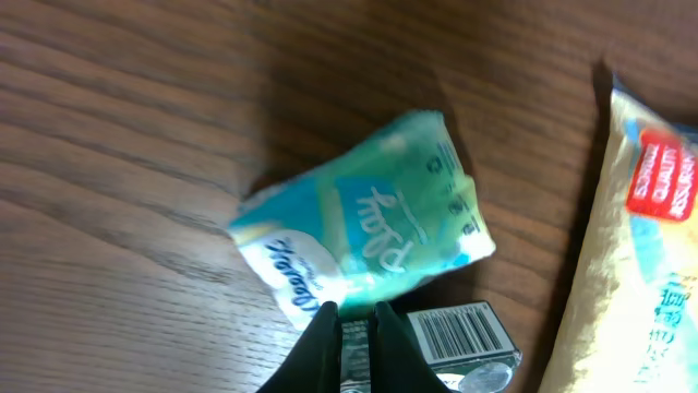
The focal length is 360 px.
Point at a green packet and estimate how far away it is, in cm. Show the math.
Location: (347, 234)
Endpoints: (259, 277), (466, 175)
Apparent span = sqrt((466 - 259)^2 + (277 - 175)^2) = 231 px
Physical span ≈ 7.1 cm
Depth = focal length * physical span / apparent span = 360 * 7.1 / 231 = 11.1 cm
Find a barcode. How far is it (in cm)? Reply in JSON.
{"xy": [459, 332], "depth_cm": 11.6}
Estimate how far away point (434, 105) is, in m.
0.131
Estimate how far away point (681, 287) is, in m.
0.110
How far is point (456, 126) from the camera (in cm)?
13.4
